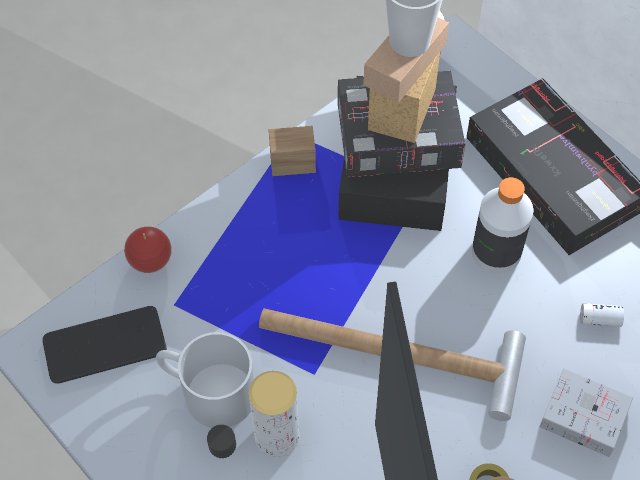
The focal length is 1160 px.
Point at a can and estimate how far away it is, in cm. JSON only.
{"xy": [274, 413], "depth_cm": 126.0}
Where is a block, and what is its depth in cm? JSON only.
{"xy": [292, 150], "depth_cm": 153.6}
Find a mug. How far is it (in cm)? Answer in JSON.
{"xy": [213, 376], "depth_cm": 142.2}
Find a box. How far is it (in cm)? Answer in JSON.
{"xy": [394, 152], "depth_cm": 146.0}
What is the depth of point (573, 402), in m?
1.374
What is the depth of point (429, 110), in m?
1.486
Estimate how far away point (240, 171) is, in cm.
158.6
